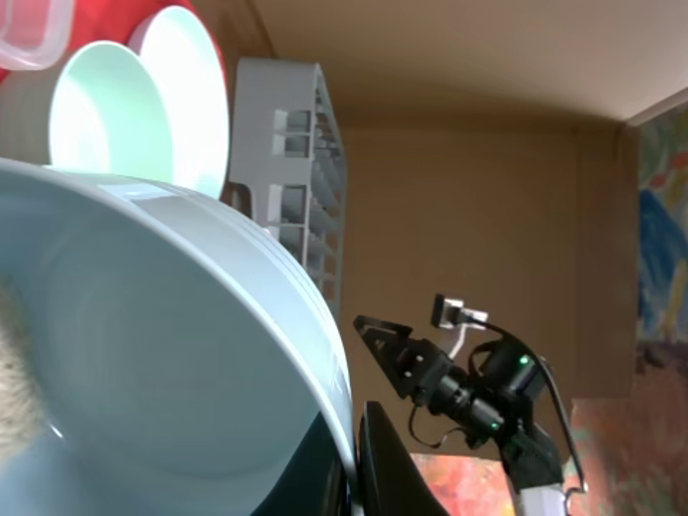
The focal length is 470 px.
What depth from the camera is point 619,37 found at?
27.58 inches

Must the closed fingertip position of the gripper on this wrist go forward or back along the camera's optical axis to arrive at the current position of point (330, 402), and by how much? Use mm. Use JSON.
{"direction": "back", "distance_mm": 23}

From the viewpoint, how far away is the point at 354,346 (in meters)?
1.07

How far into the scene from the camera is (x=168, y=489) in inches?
4.85

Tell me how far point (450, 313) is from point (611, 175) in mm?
776

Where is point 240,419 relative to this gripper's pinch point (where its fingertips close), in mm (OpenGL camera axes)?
(-28, -6, -21)

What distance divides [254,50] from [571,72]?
1.835ft

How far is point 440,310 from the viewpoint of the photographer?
0.57 m

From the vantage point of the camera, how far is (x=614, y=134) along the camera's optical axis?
1.09m

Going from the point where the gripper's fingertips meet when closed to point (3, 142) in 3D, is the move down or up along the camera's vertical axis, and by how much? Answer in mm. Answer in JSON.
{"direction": "up", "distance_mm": 88}

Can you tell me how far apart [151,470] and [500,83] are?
91.1 cm

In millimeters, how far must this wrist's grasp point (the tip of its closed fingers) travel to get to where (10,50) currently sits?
128

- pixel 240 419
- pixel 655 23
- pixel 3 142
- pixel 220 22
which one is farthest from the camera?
pixel 655 23

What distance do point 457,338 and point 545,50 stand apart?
0.52 metres

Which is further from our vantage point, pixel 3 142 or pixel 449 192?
pixel 449 192

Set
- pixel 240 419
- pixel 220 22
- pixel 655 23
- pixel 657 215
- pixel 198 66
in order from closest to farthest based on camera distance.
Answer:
pixel 240 419 → pixel 198 66 → pixel 220 22 → pixel 655 23 → pixel 657 215

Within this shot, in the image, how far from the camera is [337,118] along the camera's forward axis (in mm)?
1072

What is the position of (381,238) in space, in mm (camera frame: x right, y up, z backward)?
(90, 45, -1100)

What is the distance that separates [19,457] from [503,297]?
106.3 cm

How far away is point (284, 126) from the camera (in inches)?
23.07

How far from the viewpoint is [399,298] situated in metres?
1.09

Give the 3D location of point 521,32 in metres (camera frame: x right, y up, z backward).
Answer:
(0.269, 0.343, -0.696)

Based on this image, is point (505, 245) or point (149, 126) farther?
point (505, 245)

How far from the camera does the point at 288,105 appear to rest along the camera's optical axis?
23.05 inches

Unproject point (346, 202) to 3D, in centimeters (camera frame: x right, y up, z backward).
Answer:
(0.6, 13.1, -110.6)

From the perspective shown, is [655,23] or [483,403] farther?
[655,23]

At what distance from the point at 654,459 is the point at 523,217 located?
2138 mm
